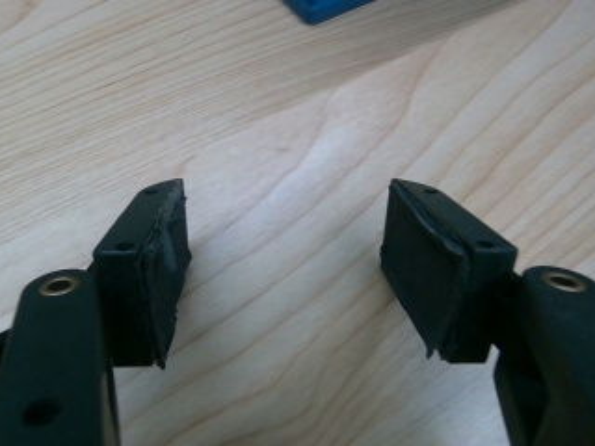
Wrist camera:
What is the distance between the camera and the spot at pixel (409, 344)?
[A] 55 mm [B] 102 mm
[B] 102 mm
What is the distance between the camera and the spot at pixel (32, 381)?
[A] 47 mm [B] 67 mm [C] 95 mm [D] 33 mm
[A] 47 mm
What is the distance between the camera and the spot at pixel (324, 225)?
[A] 114 mm [B] 181 mm [C] 285 mm [D] 72 mm
[A] 114 mm
What is the distance between the camera and the spot at pixel (281, 354)?
[A] 53 mm [B] 97 mm
[B] 97 mm
What is the distance between the camera and the spot at pixel (205, 77)?
[A] 134 mm [B] 251 mm
[A] 134 mm
What is the distance between the camera and the spot at pixel (4, 264)?
[A] 149 mm [B] 98 mm
[B] 98 mm
Guess how far the spot at pixel (569, 134) is from the lens.
[A] 90 mm [B] 139 mm
[B] 139 mm
